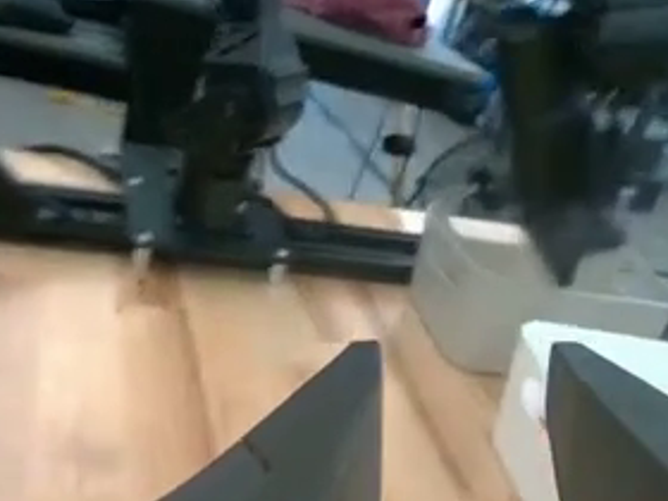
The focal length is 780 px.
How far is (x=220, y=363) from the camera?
50.6 centimetres

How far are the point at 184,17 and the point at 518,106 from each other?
0.478 m

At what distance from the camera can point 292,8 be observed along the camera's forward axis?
996 millimetres

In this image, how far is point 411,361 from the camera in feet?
1.870

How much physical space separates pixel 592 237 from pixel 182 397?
0.932ft

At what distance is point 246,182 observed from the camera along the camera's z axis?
24.23 inches

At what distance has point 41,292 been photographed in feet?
1.730

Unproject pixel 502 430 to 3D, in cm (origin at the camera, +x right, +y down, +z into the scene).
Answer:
(10.7, 11.4, 48.5)

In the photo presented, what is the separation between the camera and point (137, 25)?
86.0cm

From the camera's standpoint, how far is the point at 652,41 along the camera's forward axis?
1.550ft

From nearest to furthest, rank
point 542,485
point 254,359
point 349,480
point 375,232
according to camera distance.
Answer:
point 349,480 → point 542,485 → point 254,359 → point 375,232

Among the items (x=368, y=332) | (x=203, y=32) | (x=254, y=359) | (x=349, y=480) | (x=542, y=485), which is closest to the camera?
(x=349, y=480)

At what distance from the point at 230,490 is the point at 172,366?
0.438 metres

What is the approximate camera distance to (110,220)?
59.8 centimetres

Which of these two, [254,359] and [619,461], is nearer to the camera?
[619,461]

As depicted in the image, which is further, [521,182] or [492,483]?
[521,182]

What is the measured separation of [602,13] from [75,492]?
0.409 metres

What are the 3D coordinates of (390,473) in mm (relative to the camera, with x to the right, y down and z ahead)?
(33, 129, 449)

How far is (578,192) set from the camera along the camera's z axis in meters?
0.519

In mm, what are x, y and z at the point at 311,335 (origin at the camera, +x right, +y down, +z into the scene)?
(-15, 61, 565)

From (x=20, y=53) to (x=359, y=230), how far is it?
0.421 m

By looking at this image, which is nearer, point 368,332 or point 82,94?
point 368,332

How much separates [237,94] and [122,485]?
285 millimetres
